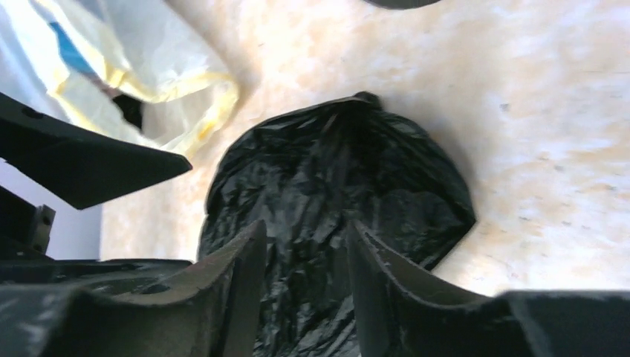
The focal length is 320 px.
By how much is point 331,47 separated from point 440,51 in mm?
114

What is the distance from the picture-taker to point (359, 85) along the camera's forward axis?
31.1 cm

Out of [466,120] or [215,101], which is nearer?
[466,120]

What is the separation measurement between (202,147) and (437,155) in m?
0.345

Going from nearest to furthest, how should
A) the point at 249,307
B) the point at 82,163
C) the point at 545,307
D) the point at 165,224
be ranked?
the point at 545,307
the point at 249,307
the point at 82,163
the point at 165,224

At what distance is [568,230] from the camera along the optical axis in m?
0.212

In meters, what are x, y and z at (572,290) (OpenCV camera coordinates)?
(0.169, 0.072, 0.209)

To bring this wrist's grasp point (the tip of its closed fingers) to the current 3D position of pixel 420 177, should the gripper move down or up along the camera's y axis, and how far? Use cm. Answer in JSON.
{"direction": "up", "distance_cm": 2.3}

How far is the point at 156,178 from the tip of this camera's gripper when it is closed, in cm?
10.9

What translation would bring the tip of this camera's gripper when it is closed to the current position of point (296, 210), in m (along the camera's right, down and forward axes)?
(-0.010, 0.002, 0.099)

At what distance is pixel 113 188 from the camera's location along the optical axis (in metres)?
0.194

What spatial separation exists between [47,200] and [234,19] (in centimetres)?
55.1

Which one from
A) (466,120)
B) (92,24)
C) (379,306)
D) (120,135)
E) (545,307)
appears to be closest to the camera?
(545,307)

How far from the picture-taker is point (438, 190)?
0.223 m

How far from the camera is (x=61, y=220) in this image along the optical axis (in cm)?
66.8

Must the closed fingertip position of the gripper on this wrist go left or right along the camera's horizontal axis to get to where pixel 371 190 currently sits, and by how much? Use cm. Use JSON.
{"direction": "right", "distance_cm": 4.6}

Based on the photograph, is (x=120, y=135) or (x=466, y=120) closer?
(x=466, y=120)

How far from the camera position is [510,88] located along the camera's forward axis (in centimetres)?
23.5

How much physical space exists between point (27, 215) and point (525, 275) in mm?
323

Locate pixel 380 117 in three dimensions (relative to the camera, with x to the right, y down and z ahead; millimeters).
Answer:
(49, -48, 244)

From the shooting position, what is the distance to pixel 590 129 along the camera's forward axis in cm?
20.7

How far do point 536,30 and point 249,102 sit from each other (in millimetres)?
300

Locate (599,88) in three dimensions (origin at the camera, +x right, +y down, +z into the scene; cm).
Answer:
(18.4, -6.0, 20.5)

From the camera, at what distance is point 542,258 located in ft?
0.722

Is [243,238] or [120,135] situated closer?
[243,238]

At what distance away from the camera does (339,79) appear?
0.327 meters

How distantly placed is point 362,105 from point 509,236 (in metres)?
0.145
